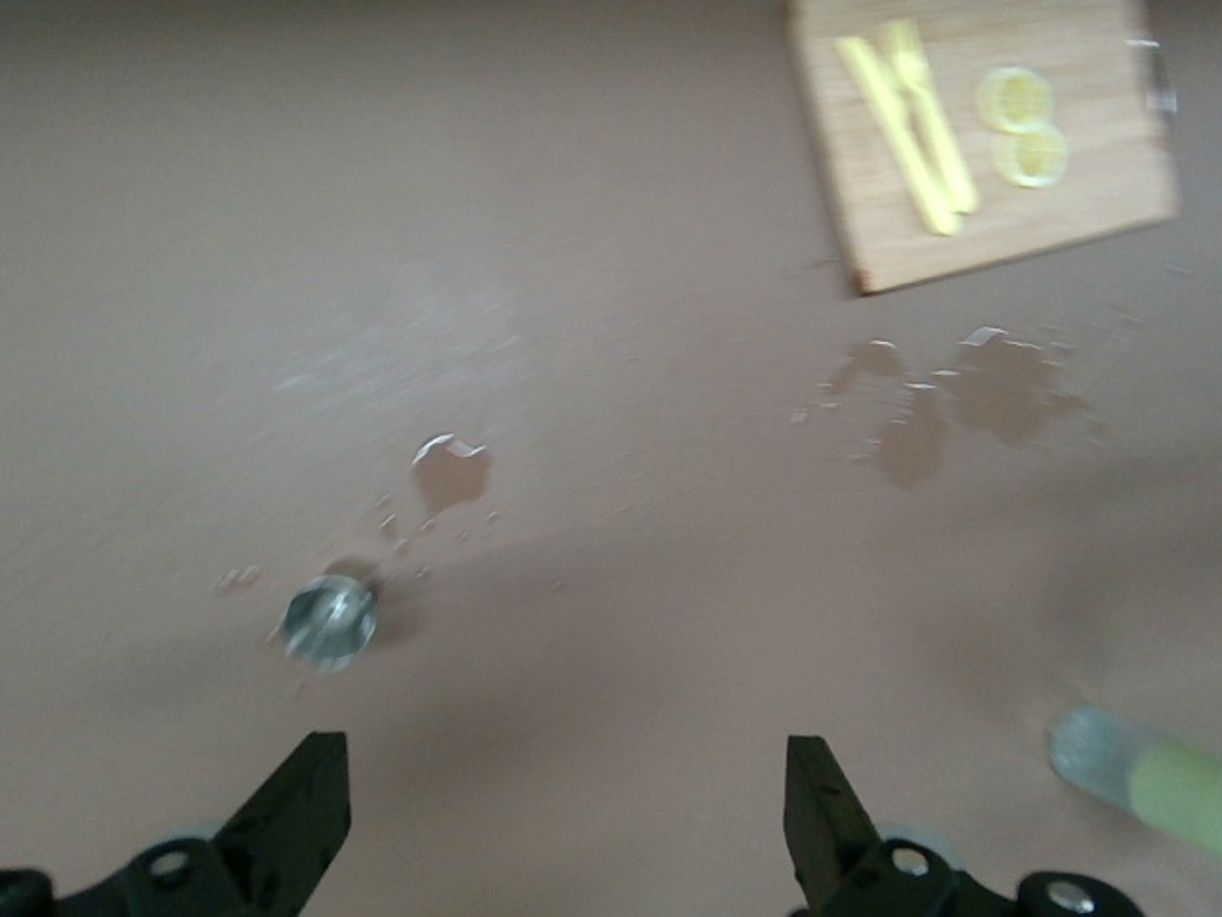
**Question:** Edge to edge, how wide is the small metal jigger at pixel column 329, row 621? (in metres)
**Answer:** approx. 0.060 m

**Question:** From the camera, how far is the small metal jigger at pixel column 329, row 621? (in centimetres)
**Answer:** approx. 50.6 cm

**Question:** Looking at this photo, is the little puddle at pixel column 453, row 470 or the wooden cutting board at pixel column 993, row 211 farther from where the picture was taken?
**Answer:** the wooden cutting board

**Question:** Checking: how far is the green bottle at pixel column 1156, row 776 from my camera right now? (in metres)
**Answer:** approx. 0.576 m

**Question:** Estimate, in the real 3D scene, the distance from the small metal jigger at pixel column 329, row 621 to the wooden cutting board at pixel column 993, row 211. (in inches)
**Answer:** approx. 24.1 in

